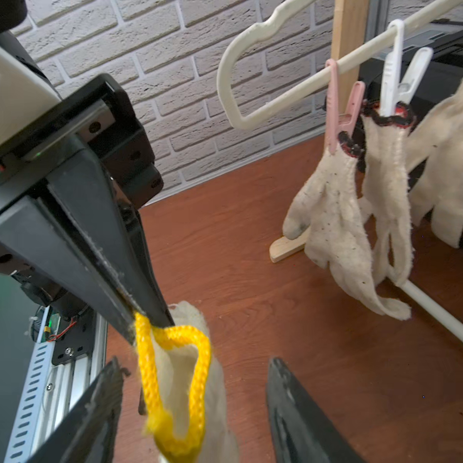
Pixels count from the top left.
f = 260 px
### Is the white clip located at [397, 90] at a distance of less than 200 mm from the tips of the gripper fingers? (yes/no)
no

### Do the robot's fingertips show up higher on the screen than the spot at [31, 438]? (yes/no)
yes

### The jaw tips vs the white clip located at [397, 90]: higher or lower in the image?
lower

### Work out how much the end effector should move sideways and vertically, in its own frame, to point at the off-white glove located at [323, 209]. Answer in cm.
14.5 cm right, 2.9 cm down

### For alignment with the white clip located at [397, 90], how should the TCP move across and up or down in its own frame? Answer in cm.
18.1 cm right, 8.6 cm up

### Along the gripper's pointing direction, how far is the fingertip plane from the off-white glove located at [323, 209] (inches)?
about 8.5 in

